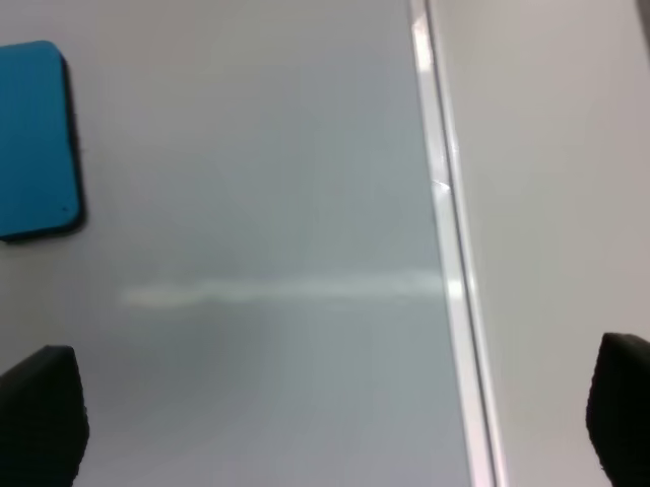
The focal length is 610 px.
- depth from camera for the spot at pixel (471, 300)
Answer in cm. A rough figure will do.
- 32 cm
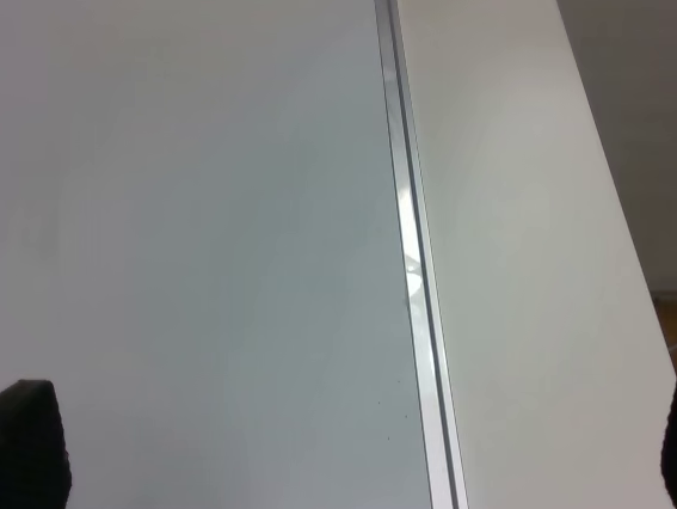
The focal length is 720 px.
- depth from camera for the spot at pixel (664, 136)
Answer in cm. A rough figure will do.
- 103 cm
